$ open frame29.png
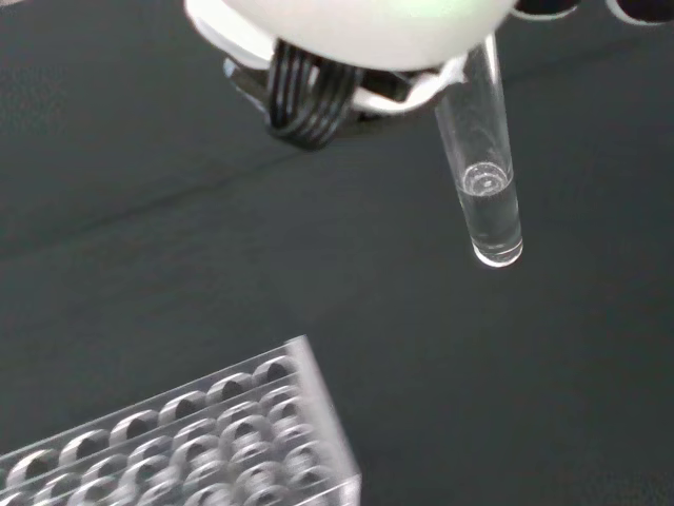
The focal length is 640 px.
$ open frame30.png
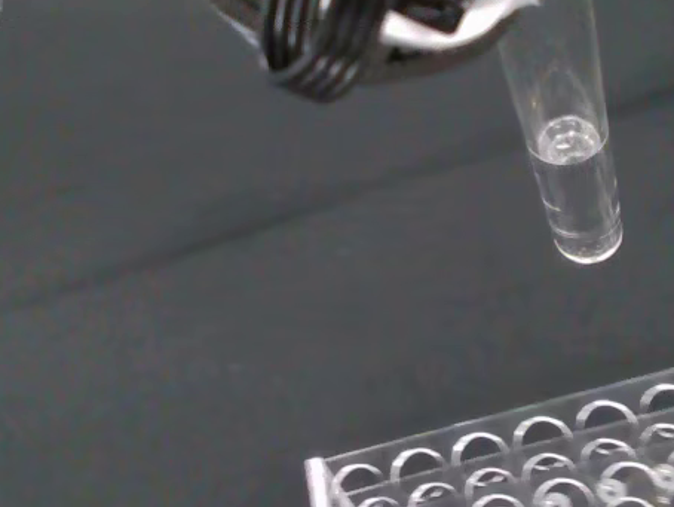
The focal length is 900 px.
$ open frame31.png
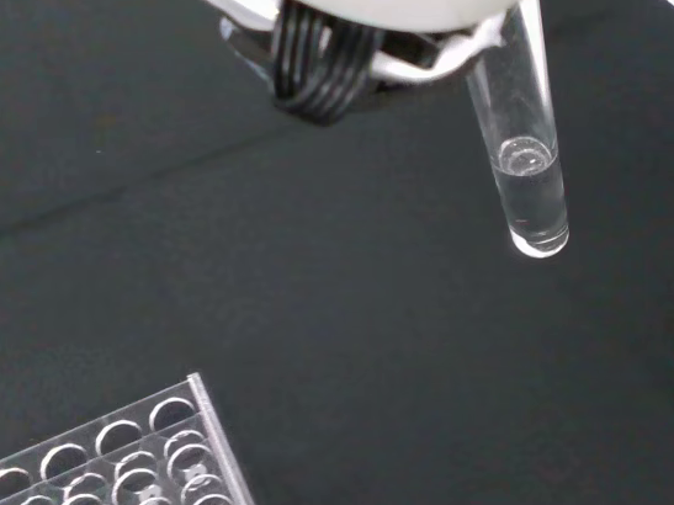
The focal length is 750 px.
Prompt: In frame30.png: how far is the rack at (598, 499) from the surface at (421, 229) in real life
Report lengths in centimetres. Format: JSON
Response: {"answer_cm": 17.3}

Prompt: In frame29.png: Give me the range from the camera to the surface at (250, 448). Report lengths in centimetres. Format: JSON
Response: {"answer_cm": 38.0}

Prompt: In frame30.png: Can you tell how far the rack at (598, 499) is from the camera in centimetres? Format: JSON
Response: {"answer_cm": 38.5}

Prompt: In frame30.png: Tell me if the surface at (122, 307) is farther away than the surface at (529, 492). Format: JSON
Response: {"answer": true}

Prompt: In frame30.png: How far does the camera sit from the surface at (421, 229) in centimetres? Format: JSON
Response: {"answer_cm": 49.4}

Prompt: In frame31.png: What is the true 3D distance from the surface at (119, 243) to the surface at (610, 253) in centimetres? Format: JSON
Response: {"answer_cm": 31.9}

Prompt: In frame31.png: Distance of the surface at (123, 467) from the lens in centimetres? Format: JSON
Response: {"answer_cm": 39.8}

